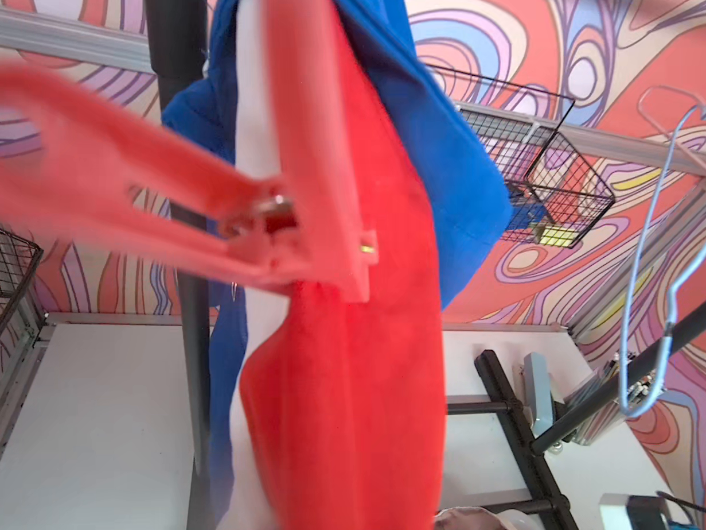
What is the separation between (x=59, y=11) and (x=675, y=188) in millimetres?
1035

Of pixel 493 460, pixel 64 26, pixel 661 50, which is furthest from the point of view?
pixel 493 460

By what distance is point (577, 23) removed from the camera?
1.786ft

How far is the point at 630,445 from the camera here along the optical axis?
81.1 cm

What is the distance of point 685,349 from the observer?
31.64 inches

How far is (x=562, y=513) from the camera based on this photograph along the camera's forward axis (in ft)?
2.080

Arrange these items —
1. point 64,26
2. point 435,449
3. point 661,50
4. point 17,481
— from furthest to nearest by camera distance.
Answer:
point 661,50 → point 17,481 → point 64,26 → point 435,449

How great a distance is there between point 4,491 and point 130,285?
0.308 metres

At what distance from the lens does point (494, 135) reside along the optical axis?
602mm

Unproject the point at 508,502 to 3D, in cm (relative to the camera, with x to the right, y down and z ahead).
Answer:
(25.5, 36.7, 65.7)

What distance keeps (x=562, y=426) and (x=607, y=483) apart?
201mm

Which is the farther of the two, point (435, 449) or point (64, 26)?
point (64, 26)

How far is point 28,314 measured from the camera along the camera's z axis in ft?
2.017

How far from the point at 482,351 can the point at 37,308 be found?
868 millimetres

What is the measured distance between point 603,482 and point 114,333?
0.917 metres

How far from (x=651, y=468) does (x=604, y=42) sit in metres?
0.741

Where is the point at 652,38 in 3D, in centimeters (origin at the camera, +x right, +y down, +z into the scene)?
(43.8, -31.0, 57.8)

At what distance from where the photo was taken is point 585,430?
761 millimetres

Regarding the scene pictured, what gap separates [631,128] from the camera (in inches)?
26.62

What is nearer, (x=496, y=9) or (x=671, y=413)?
(x=496, y=9)

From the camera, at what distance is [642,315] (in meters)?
0.898

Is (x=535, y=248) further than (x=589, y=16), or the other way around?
(x=535, y=248)

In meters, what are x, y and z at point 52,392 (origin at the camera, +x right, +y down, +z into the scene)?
(-0.461, 0.182, 0.573)
